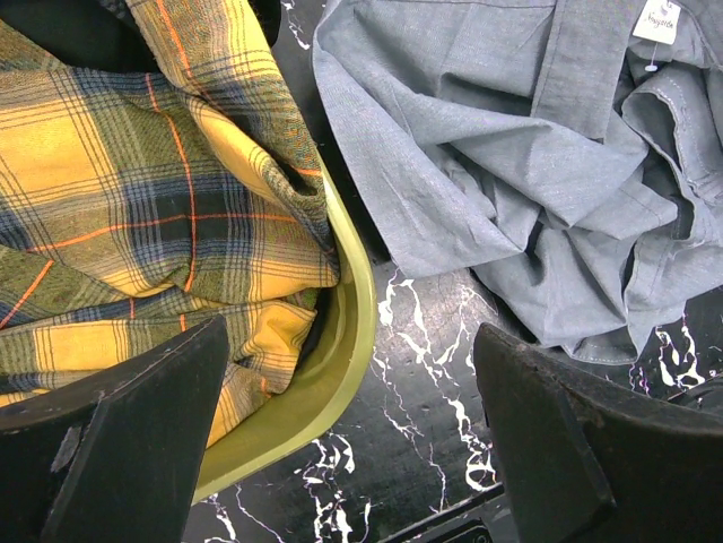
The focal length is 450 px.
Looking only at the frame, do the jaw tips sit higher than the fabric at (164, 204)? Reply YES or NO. NO.
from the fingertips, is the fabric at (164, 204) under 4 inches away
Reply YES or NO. NO.
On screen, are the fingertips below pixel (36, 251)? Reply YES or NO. YES.
